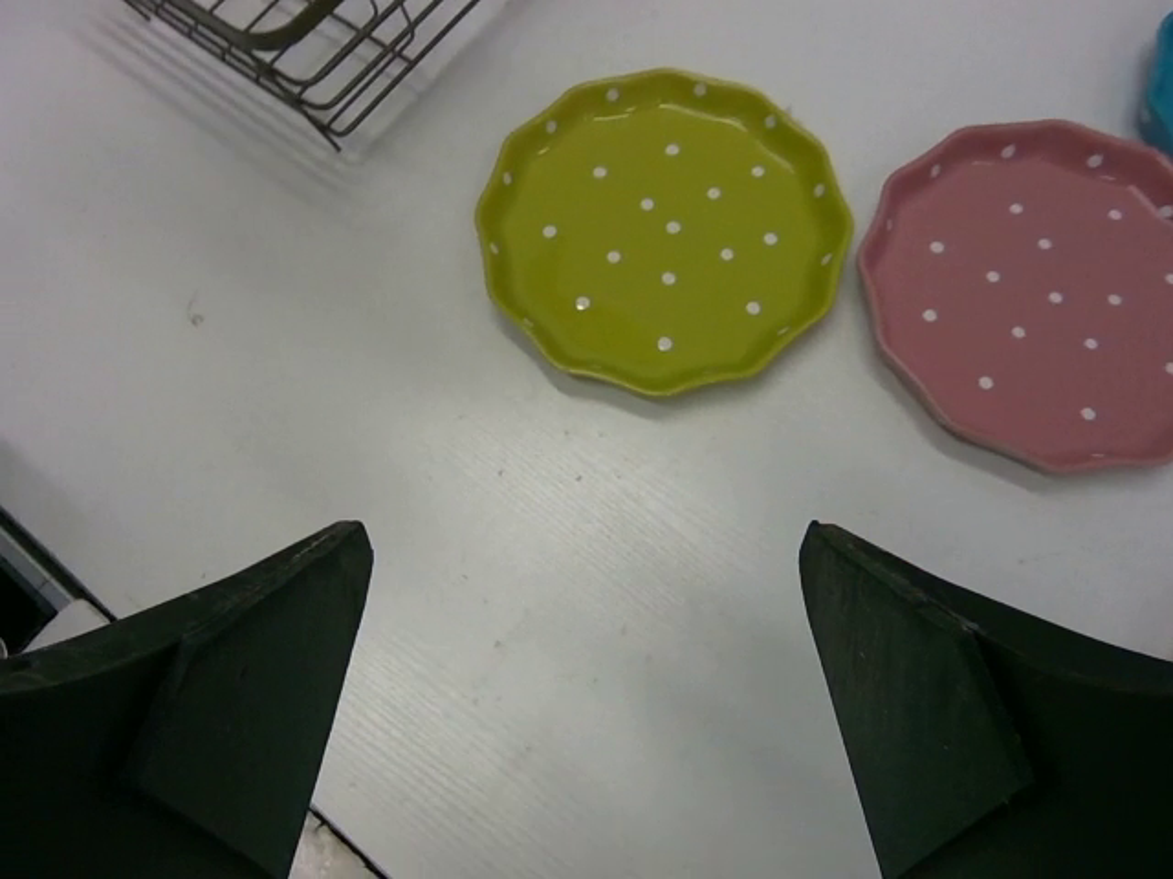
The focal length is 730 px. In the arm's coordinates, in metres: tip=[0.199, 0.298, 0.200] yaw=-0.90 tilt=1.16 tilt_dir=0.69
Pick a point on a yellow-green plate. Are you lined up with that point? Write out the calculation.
Yellow-green plate: at (664, 229)
Spot straight below the gripper: (605, 606)
Offset right in the picture ≈ 0.034 m
Offset up in the picture ≈ 0.196 m
Picture right, in the arm's axes = (cos(yaw), sin(yaw)) = (cos(-0.90), sin(-0.90)) = (0.622, -0.783)
Picture up, in the arm's axes = (-sin(yaw), cos(yaw)) = (0.783, 0.622)
Move = offset right × picture right + offset up × picture up = 0.034 × (0.622, -0.783) + 0.196 × (0.783, 0.622) = (0.175, 0.095) m
New position = tip + move = (0.199, 0.298) + (0.175, 0.095) = (0.374, 0.393) m
Distance to move = √(0.175² + 0.095²) = 0.199 m
Lined up (within 0.02 m)? 0.199 ≥ 0.02, so no
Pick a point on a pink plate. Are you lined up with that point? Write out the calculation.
Pink plate: at (1036, 293)
Spot straight below the gripper: (605, 606)
Offset right in the picture ≈ 0.223 m
Offset up in the picture ≈ 0.154 m
Picture right, in the arm's axes = (cos(yaw), sin(yaw)) = (cos(-0.90), sin(-0.90)) = (0.622, -0.783)
Picture up, in the arm's axes = (-sin(yaw), cos(yaw)) = (0.783, 0.622)
Move = offset right × picture right + offset up × picture up = 0.223 × (0.622, -0.783) + 0.154 × (0.783, 0.622) = (0.259, -0.079) m
New position = tip + move = (0.199, 0.298) + (0.259, -0.079) = (0.458, 0.219) m
Distance to move = √(0.259² + (-0.079)²) = 0.271 m
Lined up (within 0.02 m)? 0.271 ≥ 0.02, so no
